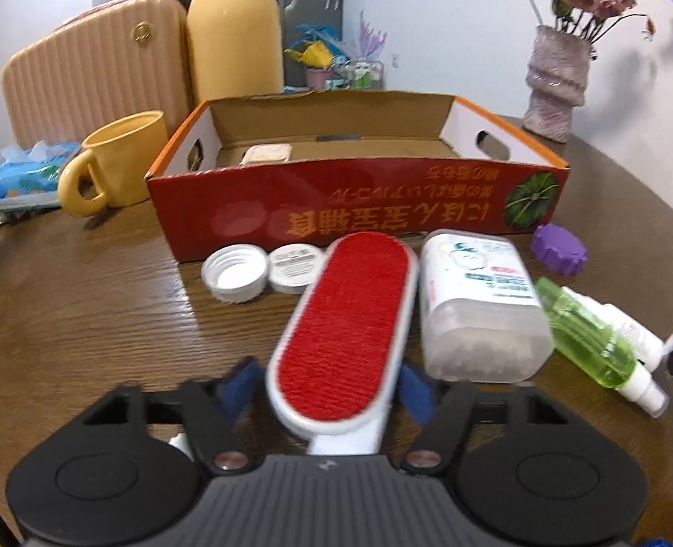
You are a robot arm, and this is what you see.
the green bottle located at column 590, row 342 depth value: 5.8 inches
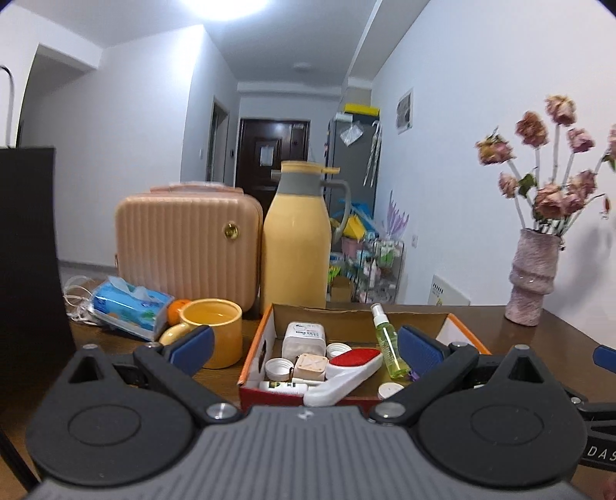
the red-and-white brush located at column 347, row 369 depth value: 12.4 inches
